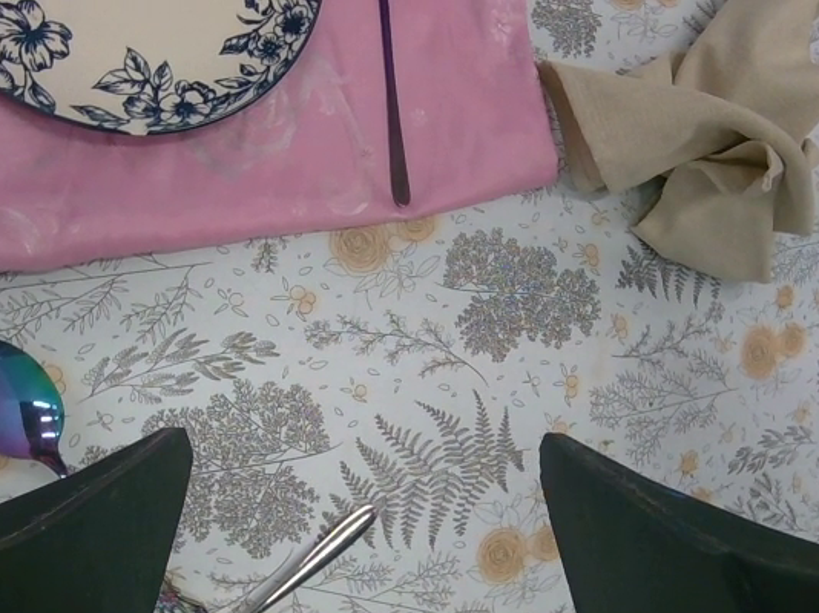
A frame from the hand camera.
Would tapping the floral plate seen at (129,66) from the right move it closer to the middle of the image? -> no
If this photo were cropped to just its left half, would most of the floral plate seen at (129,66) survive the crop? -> yes
